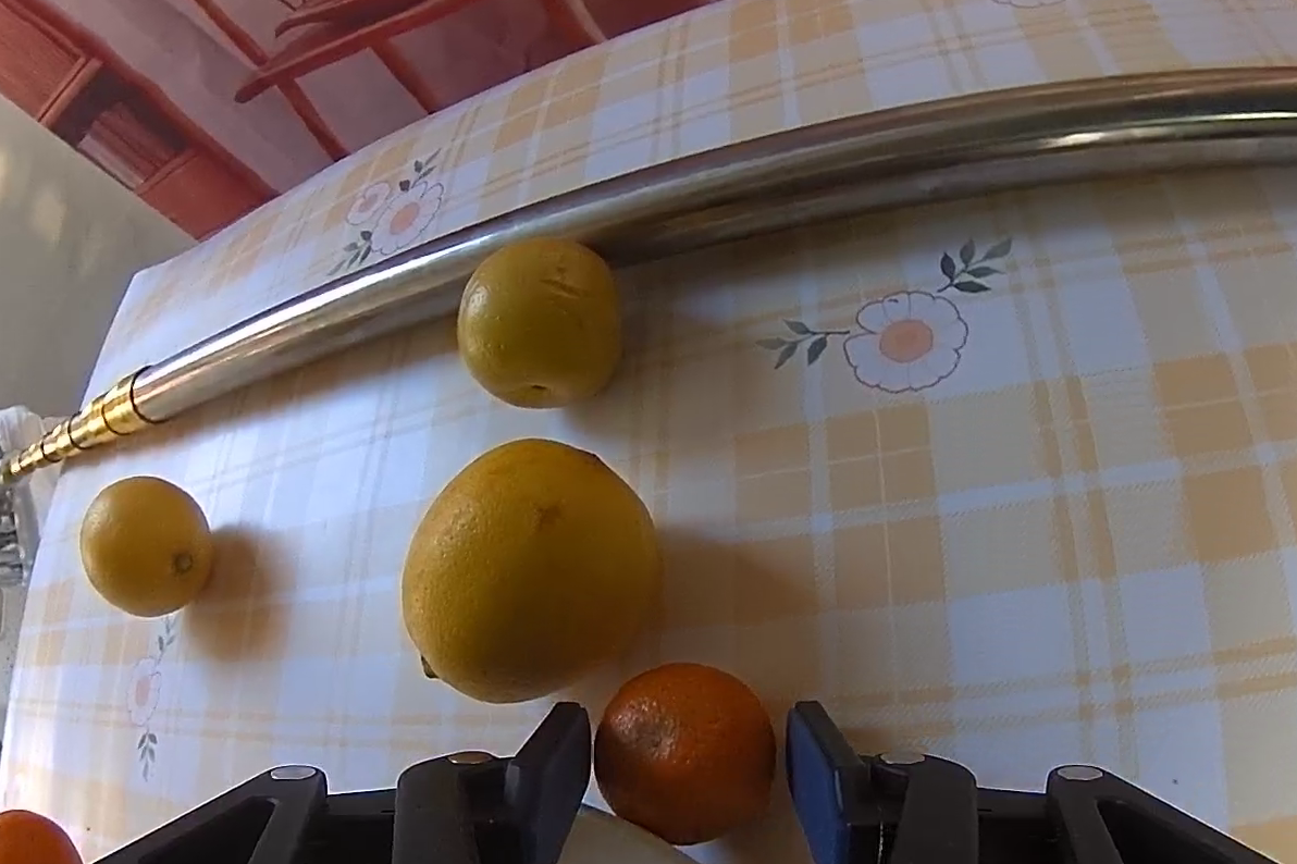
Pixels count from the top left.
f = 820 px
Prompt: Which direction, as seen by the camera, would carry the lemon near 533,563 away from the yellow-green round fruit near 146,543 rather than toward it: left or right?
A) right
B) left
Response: A)

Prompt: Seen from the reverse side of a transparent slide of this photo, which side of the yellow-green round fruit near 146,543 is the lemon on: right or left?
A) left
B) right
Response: A)

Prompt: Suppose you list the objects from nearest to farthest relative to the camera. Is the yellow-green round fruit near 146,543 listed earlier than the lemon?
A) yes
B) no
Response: B)

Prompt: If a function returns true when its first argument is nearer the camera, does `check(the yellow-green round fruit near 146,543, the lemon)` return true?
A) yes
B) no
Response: B)

